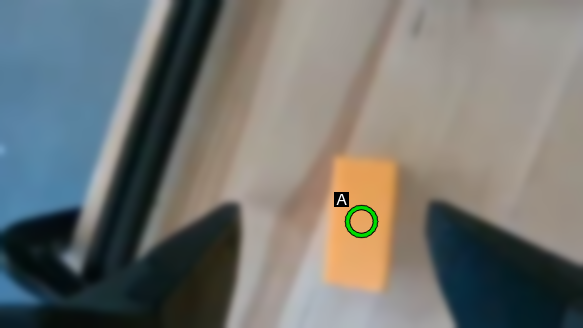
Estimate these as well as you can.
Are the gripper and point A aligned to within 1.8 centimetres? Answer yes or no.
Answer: No.
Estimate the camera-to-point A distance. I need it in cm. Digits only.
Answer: 18.5
